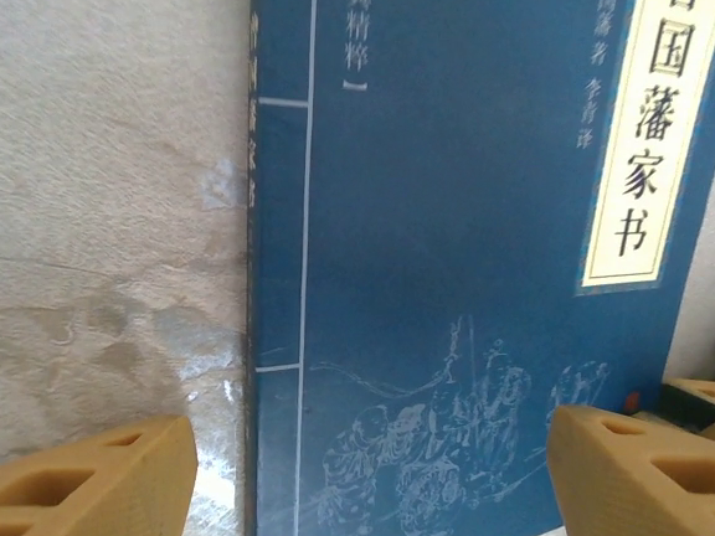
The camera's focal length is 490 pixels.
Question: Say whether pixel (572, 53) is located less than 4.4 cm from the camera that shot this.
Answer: no

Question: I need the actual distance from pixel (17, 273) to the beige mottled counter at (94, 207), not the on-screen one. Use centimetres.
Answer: 1.6 cm

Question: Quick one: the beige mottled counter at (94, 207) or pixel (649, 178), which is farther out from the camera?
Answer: pixel (649, 178)

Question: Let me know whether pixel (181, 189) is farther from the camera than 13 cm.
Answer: no

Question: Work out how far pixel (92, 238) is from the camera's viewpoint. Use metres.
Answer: 0.082 m

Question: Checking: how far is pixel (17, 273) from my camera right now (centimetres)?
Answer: 7.9 cm

